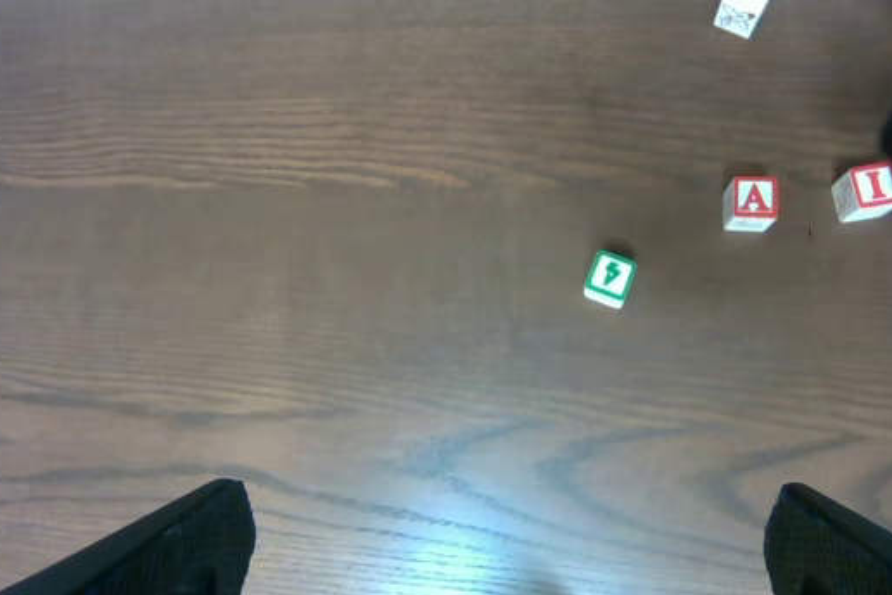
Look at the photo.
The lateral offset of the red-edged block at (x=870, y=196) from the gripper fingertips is 0.248 metres to the right.
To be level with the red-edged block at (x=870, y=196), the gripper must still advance 0.302 metres.
